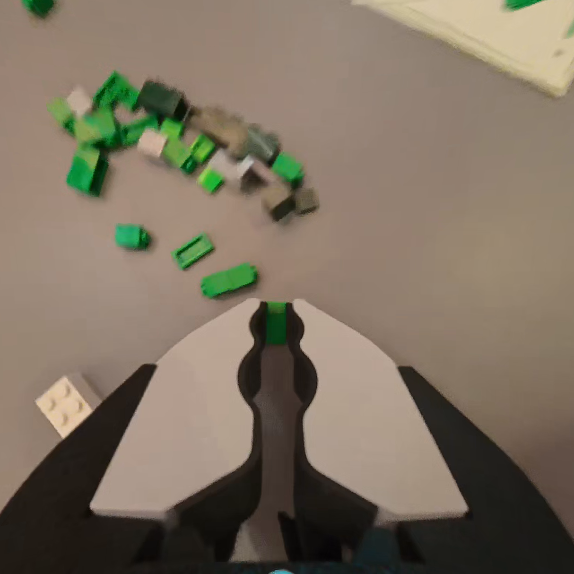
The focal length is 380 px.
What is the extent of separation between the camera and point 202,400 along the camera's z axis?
8.2 cm

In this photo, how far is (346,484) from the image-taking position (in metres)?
0.06

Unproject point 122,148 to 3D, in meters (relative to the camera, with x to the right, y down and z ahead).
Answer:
(-0.069, -0.055, 0.163)

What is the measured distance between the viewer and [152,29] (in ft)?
0.55

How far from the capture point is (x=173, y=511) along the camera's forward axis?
58mm

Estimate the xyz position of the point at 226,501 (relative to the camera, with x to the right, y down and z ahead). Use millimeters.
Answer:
(-11, 39, 64)

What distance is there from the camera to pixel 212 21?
167 mm

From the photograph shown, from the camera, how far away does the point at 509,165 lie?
0.508 feet

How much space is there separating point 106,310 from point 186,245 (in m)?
0.04

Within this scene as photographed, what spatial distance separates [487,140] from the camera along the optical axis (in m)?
0.16

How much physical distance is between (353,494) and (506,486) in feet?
0.09

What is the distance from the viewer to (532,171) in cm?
15.4

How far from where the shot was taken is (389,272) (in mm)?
152

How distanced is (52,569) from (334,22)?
0.19 meters

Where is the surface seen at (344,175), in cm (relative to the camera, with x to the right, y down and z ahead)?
(2.2, -4.2, 15.8)

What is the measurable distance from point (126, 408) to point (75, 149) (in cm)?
13.0
